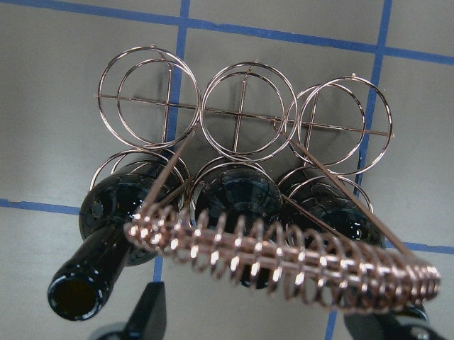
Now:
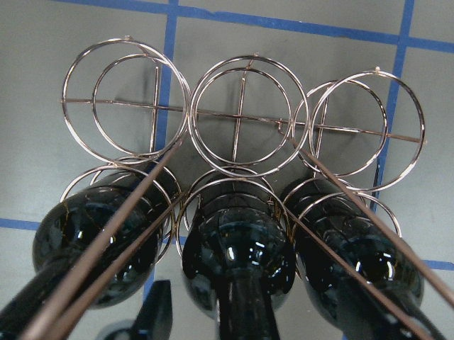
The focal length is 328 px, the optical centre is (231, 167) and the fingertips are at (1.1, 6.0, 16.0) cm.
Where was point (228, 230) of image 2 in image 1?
[232, 185]
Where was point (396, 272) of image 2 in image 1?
[363, 234]
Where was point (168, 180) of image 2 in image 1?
[180, 166]
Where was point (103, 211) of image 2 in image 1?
[133, 188]
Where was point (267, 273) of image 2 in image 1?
[266, 215]
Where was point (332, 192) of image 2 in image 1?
[317, 176]
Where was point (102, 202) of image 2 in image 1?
[131, 182]
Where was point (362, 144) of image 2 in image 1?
[346, 140]
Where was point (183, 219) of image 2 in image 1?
[191, 201]
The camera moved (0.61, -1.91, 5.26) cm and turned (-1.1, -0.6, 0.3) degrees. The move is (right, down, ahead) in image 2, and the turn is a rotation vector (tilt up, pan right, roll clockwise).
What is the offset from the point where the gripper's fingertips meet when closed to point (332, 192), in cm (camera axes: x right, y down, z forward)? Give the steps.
Same point in image 1: (317, 176)
Lens distortion: small
Corrected for the turn = (317, 176) rotated by (1.1, 0.6, -0.3) degrees = (321, 169)
Disparity in y = 169 - 192 = -23 px
Pixels from centre = 169 - 167 = 2 px
Depth = (focal length · move down - pixels from centre · move ahead) / disparity = (328 · (-1.91) - 2 · 5.26) / (-23) = (-626.48 - 10.52) / (-23) = -637 / (-23) = 27.7 cm
Right of the camera = (x - centre x) · depth / focal length = (332 - 231) · 27.7 / 328 = 8.5 cm
Down from the camera = (y - centre y) · depth / focal length = (192 - 167) · 27.7 / 328 = 2.1 cm
From the fingertips = (right, down, depth) - fingertips = (8.5, 2.1, 27.7) - (1.1, 6.0, 16.0) = (7.4, -3.9, 11.7) cm
Between the fingers? no
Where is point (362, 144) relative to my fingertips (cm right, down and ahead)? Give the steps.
Same point in image 1: (346, 140)
Lens distortion: small
Corrected for the turn = (346, 140) rotated by (1.1, 0.6, -0.3) degrees = (350, 133)
Disparity in x = 350 - 362 = -12 px
Pixels from centre = 350 - 231 = 119 px
Depth = (focal length · move right - pixels from centre · move ahead) / disparity = (328 · 0.61 - 119 · 5.26) / (-12) = (200.08 - 625.94) / (-12) = -425.86 / (-12) = 35.5 cm
Right of the camera = (x - centre x) · depth / focal length = (362 - 231) · 35.5 / 328 = 14.2 cm
Down from the camera = (y - centre y) · depth / focal length = (144 - 167) · 35.5 / 328 = -2.5 cm
From the fingertips = (right, down, depth) - fingertips = (14.2, -2.5, 35.5) - (1.1, 6.0, 16.0) = (13.1, -8.5, 19.5) cm
Between the fingers? no
